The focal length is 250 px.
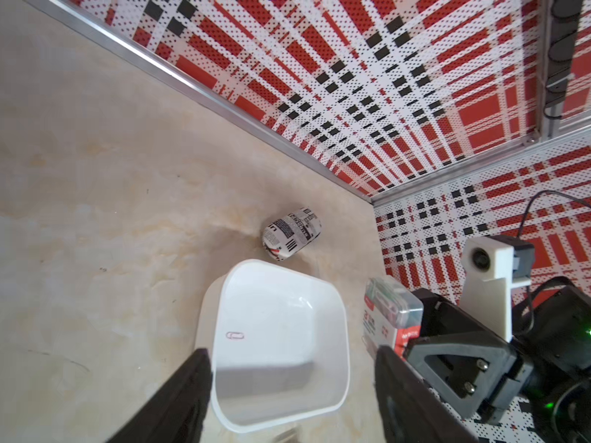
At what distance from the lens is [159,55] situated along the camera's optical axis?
389mm

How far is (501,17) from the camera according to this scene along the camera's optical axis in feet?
1.23

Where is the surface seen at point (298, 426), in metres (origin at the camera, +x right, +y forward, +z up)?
(0.004, 0.369, -0.283)

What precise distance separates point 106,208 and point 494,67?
2.114 ft

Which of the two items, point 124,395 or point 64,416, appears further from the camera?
point 124,395

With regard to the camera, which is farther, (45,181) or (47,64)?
(47,64)

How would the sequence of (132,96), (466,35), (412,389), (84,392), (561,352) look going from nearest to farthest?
1. (412,389)
2. (84,392)
3. (561,352)
4. (132,96)
5. (466,35)

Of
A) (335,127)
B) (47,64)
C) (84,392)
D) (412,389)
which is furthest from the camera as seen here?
(335,127)

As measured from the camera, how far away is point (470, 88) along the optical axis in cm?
49.5

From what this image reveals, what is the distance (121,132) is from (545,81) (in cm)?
67.8

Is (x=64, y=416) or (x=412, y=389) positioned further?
(x=64, y=416)

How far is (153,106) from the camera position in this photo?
33.4 cm

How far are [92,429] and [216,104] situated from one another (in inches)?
16.73

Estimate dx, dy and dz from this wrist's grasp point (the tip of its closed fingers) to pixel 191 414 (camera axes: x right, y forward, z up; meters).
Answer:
(-0.032, -0.017, -0.008)

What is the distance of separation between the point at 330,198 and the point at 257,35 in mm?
362

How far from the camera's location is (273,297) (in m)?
0.40

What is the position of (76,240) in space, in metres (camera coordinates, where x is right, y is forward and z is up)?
(-0.212, 0.237, -0.017)

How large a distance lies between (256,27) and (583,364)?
20.68 inches

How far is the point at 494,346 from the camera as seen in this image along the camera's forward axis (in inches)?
7.86

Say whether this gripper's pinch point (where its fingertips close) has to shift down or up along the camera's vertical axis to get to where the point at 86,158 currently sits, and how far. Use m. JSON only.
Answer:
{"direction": "up", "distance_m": 0.113}

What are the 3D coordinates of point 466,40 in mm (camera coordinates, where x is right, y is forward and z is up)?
(277, 403, 275)

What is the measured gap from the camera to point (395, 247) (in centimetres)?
85.4

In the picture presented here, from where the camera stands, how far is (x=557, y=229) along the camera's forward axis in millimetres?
599

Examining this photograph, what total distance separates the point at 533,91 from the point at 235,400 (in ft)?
2.44

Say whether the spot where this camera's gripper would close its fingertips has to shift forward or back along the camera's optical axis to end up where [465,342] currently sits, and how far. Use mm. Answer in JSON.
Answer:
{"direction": "forward", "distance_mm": 106}

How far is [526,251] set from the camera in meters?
0.22

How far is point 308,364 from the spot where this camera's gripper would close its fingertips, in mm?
367
